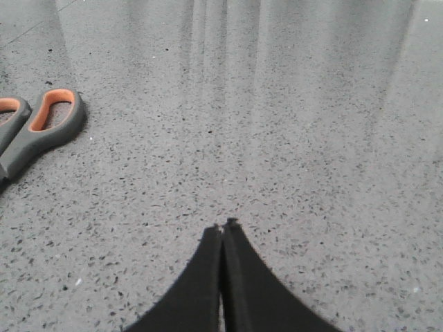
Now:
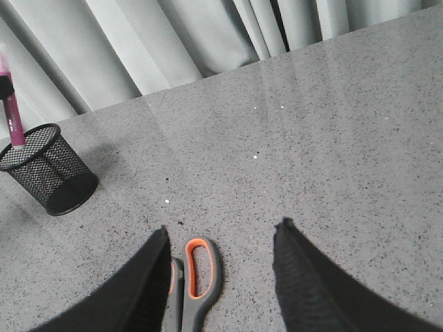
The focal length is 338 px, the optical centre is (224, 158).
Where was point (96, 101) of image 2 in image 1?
out of view
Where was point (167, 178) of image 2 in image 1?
[50, 50]
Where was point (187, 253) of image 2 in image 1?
[44, 98]
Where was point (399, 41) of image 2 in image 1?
[328, 11]
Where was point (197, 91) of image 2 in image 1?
[119, 2]
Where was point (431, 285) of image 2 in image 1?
[309, 156]
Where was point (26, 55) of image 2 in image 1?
out of view
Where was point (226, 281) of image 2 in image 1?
[84, 131]
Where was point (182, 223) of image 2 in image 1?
[51, 83]
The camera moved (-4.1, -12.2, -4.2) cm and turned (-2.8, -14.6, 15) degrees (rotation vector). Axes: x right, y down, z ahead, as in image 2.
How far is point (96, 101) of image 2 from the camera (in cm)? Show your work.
In image 1: out of view, so can't triangulate
Depth: about 69.0 cm
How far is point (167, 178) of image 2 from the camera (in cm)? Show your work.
In image 1: (50, 50)
Lens distortion: small
With the camera's turn undone = (50, 50) rotated by (2.8, 14.6, -15) degrees = (125, 77)
Parallax in y = 77 - 178 = -101 px
Pixels from centre = 77 - 158 = -81 px
Depth = (focal length * move down - pixels from centre * move ahead) / parallax = (338 * (-12.2) - (-81) * (-4.2)) / (-101) = (-4123.6 - 340.2) / (-101) = -4463.8 / (-101) = 44.2 cm
